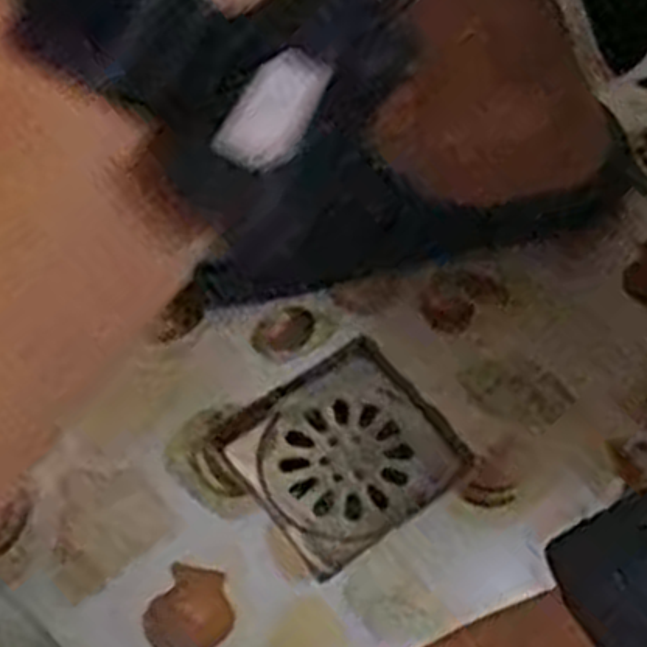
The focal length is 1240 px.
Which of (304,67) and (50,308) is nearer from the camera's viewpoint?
(304,67)

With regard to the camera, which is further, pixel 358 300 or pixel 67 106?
pixel 358 300

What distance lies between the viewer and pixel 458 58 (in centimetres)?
67.7

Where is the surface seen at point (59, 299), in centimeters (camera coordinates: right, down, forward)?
(-6.8, -0.6, 32.7)

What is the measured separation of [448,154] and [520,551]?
0.223 meters

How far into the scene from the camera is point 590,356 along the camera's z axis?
654mm

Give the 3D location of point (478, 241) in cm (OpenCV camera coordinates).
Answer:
(8.5, -4.5, 67.2)

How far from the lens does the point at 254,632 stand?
1.871ft

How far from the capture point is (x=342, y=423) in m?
0.636

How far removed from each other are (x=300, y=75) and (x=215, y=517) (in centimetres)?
34.6

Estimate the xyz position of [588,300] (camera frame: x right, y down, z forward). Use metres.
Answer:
(0.144, -0.012, 0.665)

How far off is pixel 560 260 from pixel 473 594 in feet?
0.652

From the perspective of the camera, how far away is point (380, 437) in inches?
24.81

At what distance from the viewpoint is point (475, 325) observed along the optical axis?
658mm

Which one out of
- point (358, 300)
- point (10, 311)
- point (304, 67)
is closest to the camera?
point (304, 67)

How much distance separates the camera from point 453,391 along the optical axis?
644 mm

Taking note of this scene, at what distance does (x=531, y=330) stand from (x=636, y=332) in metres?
0.057

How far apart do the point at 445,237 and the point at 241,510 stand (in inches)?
7.31

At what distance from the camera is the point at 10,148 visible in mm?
311

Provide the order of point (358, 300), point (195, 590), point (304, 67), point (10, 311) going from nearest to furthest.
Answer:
point (304, 67), point (10, 311), point (195, 590), point (358, 300)

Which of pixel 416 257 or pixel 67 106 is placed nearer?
pixel 67 106

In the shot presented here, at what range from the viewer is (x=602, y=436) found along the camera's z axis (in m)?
0.618

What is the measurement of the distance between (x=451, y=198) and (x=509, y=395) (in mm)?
115
